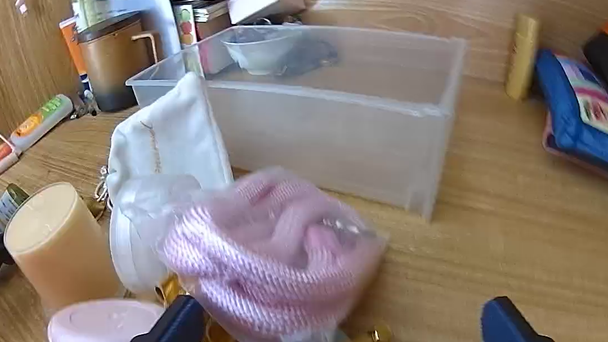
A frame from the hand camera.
Input: Quick check: the bagged pink cloth located at x=274, y=258 wider than 5.7cm?
Output: yep
Input: How far away does the blue pouch located at x=597, y=119 sit from the point where this was shot?
Output: 21.4cm
Input: Taking depth into account, what's the distance between the bagged pink cloth located at x=274, y=258 and the blue pouch located at x=597, y=119?
Output: 26.1cm
